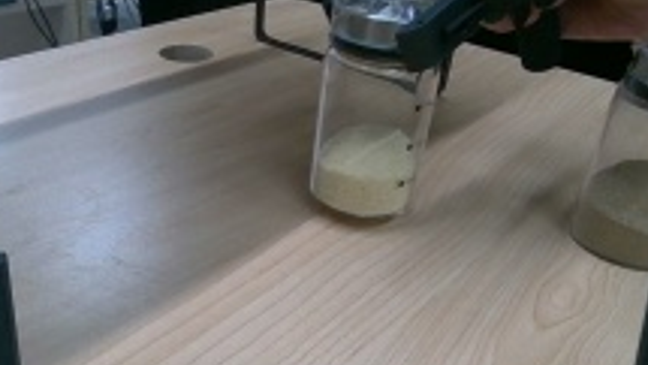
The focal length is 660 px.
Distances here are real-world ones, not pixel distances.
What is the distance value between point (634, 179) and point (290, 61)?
0.378m

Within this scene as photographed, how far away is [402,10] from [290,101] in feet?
0.768

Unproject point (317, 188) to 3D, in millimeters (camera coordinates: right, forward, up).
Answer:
(-5, 411, -4)

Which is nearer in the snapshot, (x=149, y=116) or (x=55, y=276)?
(x=55, y=276)

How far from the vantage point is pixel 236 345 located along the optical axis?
0.305 meters

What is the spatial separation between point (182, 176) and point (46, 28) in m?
1.583

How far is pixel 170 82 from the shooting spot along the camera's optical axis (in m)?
0.597

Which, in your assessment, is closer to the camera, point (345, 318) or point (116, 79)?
point (345, 318)

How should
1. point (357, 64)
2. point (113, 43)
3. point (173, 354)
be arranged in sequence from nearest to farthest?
point (173, 354) → point (357, 64) → point (113, 43)

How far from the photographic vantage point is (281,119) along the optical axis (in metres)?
0.550

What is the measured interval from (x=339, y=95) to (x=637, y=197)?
0.180 m

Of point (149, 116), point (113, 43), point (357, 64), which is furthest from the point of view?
point (113, 43)

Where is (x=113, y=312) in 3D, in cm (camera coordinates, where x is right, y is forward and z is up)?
(-10.5, 31.4, -6.4)

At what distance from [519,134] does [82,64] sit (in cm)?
40.1

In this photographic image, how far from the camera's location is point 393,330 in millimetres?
329

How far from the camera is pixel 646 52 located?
37.7cm

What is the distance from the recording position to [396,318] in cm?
33.8

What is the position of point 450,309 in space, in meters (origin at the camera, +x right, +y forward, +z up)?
(0.066, 0.350, -0.067)

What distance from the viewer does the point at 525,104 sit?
64.6 cm

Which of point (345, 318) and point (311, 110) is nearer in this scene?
point (345, 318)

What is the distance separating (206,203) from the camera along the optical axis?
416mm

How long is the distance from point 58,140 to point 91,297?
0.191 meters

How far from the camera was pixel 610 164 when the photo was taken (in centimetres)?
40.3
